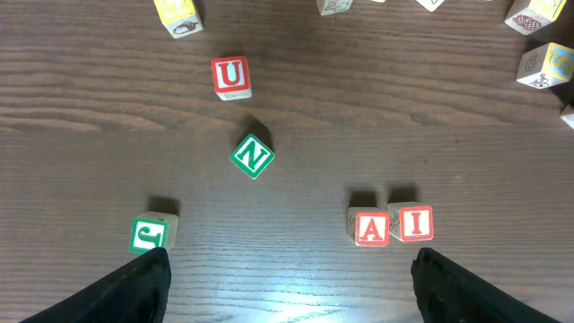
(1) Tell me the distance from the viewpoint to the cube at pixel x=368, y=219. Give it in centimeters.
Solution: 25.5
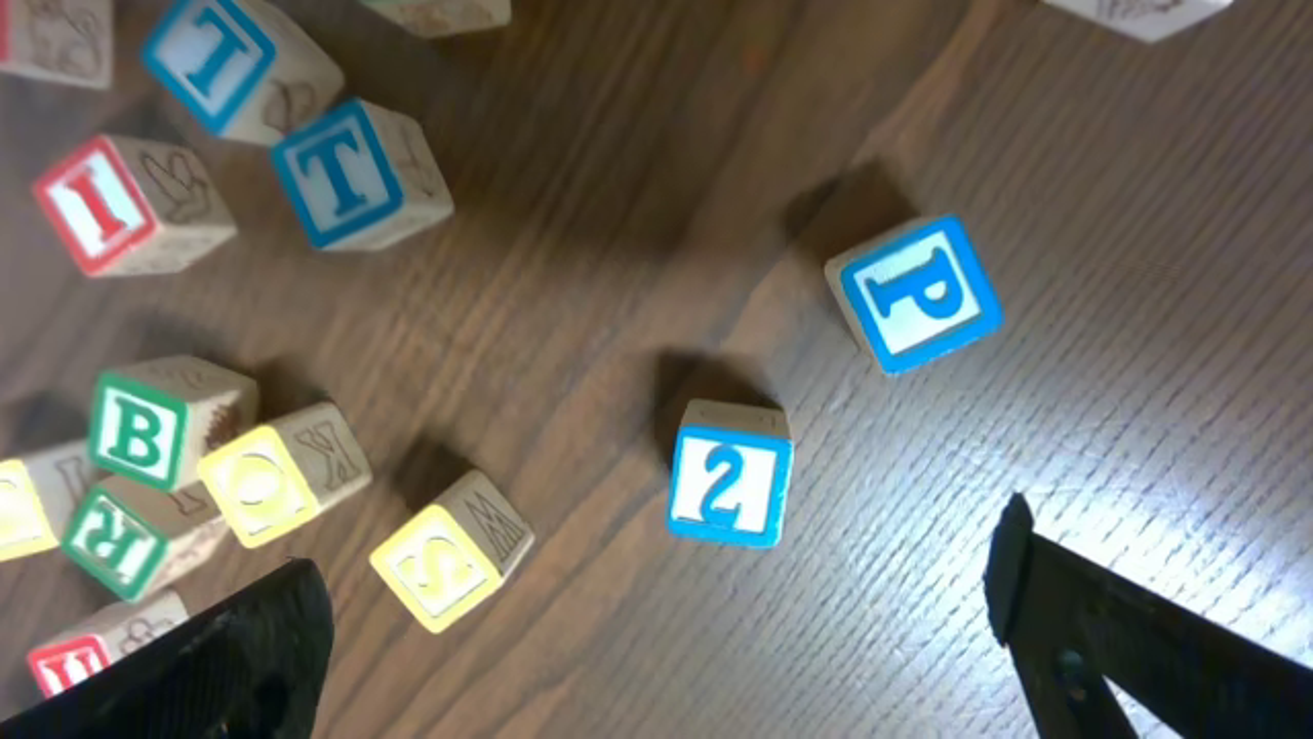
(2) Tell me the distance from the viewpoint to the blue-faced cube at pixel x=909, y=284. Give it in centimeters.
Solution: 15.6
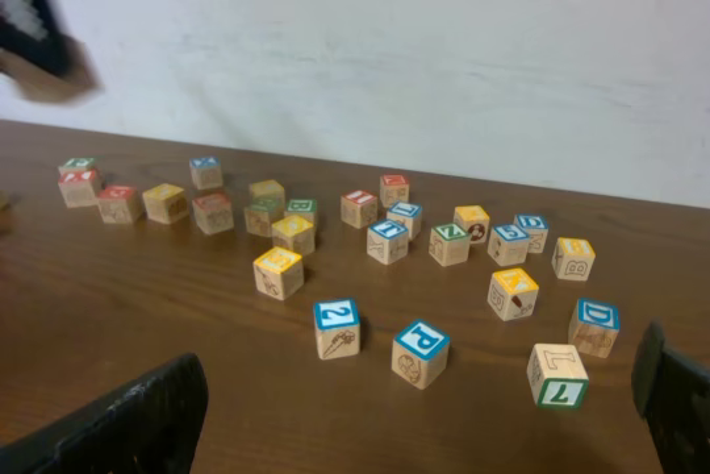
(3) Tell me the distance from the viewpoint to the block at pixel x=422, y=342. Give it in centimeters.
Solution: 29.3
